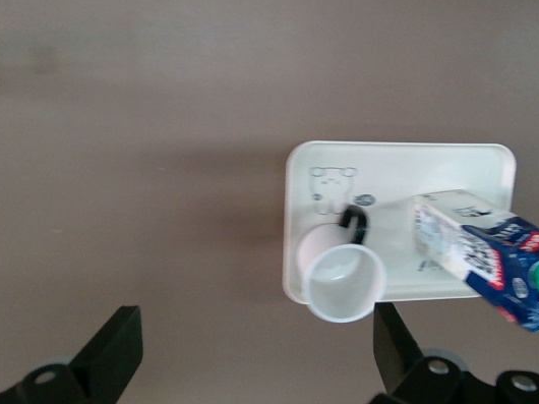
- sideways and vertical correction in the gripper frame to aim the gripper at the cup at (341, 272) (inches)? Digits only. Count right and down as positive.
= [3.4, 4.5]
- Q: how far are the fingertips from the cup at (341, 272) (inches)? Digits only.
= 15.1
